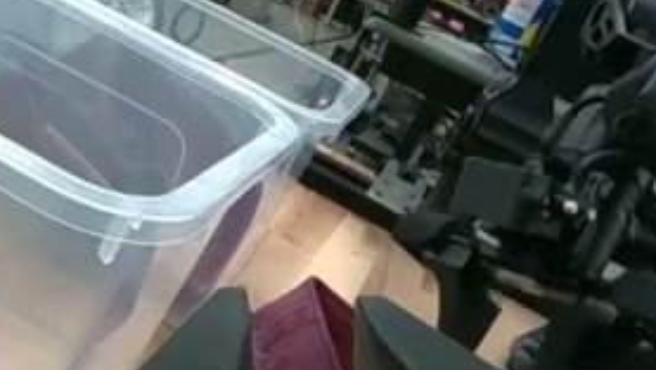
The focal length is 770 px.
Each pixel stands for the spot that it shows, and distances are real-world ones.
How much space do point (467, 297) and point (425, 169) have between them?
1.476 ft

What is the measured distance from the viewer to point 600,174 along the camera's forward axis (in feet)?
1.34

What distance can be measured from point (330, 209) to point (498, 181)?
292 millimetres

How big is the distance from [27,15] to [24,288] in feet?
0.74

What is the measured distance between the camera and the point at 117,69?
15.52 inches

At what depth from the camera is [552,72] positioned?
69.7cm

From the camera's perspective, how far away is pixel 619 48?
0.44 meters

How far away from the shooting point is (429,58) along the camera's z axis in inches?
39.93

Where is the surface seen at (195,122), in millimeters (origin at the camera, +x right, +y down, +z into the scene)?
(-70, -32, 392)

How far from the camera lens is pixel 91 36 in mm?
389

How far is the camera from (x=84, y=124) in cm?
40.8

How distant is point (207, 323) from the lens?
93mm

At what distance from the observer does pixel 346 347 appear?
15.45 inches

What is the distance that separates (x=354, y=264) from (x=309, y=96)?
157 mm

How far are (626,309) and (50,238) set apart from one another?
0.33m

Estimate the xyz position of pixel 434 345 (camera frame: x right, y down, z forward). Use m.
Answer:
(0.012, 0.018, 0.089)

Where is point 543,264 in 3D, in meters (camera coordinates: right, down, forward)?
(0.114, 0.043, 0.425)
